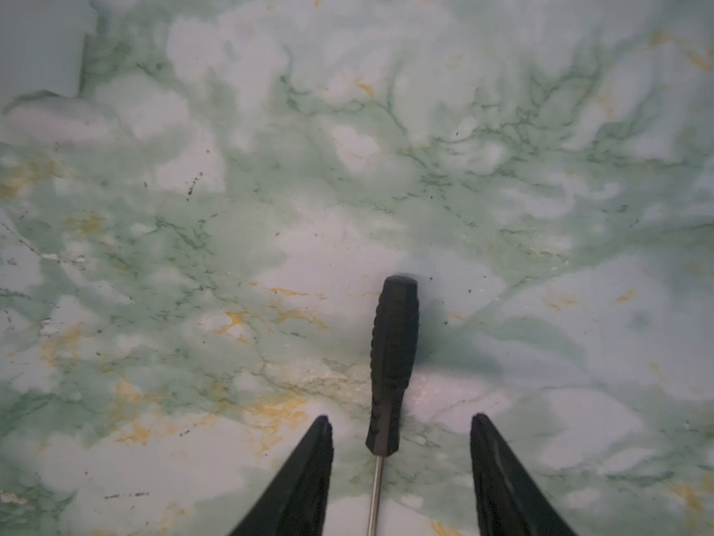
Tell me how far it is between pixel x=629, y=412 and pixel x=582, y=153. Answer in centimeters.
10.7 cm
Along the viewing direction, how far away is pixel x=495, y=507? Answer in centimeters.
7.2 cm
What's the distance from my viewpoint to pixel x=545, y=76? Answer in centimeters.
11.2 cm
